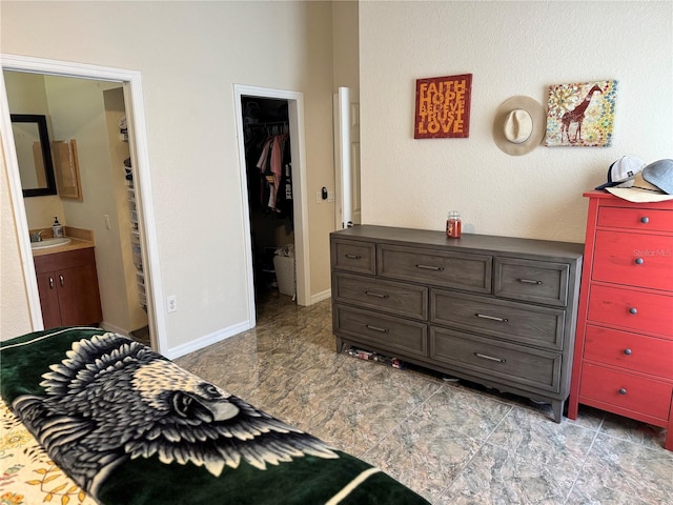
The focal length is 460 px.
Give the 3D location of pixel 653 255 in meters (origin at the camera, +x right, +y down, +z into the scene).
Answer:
(1.52, 0.01, 2.20)

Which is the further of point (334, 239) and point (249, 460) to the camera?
point (334, 239)

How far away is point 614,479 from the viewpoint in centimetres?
209

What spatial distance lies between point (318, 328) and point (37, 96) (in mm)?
3156

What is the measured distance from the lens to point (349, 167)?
12.4 feet

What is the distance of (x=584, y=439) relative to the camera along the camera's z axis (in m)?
2.39

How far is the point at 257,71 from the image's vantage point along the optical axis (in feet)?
12.6

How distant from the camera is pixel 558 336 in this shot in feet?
8.10

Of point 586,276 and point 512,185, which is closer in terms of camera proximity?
point 586,276

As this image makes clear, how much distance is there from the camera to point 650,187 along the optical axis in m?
2.15

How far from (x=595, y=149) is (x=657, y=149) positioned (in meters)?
0.29

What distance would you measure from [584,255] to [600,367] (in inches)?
24.1

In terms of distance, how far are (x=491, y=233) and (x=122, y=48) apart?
2.73 m

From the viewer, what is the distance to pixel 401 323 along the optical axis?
3109 mm

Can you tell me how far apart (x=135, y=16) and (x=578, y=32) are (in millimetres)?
2757

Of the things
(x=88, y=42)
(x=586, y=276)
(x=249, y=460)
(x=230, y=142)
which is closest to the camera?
(x=249, y=460)

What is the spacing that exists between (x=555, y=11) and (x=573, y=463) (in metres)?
2.46

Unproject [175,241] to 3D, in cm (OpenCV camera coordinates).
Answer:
(-121, -8, 343)

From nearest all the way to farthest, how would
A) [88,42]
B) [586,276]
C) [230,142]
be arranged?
[586,276] < [88,42] < [230,142]

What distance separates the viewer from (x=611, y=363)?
2.41 metres

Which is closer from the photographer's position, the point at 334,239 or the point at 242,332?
the point at 334,239

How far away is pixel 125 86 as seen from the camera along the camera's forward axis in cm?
308

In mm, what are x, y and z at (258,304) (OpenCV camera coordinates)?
(-815, 542, 4770)
